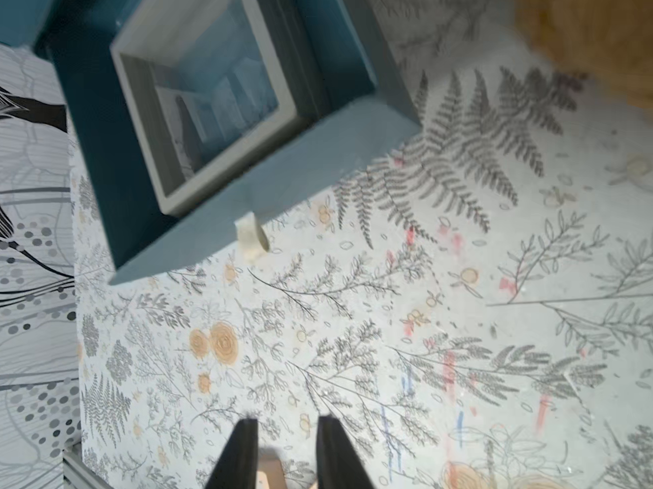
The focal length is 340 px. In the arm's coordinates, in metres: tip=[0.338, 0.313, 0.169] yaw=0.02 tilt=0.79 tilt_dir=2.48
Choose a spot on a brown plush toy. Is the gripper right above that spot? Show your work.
Brown plush toy: pixel (649, 16)
Going straight down, the gripper lands at: (436, 330)
Error right in the picture ≈ 0.083 m
Error up in the picture ≈ 0.119 m
Picture right, in the arm's axes = (cos(yaw), sin(yaw)) = (cos(0.02), sin(0.02)) = (1.000, 0.020)
Picture up, in the arm's axes = (-sin(yaw), cos(yaw)) = (-0.020, 1.000)
Move = error right × picture right + error up × picture up = 0.083 × (1.000, 0.020) + 0.119 × (-0.020, 1.000) = (0.081, 0.121) m
Target = tip + move = (0.338, 0.313) + (0.081, 0.121) = (0.419, 0.434) m
Distance to move = √(0.081² + 0.121²) = 0.146 m
Lined up (within 0.02 m)? 0.146 ≥ 0.02, so no
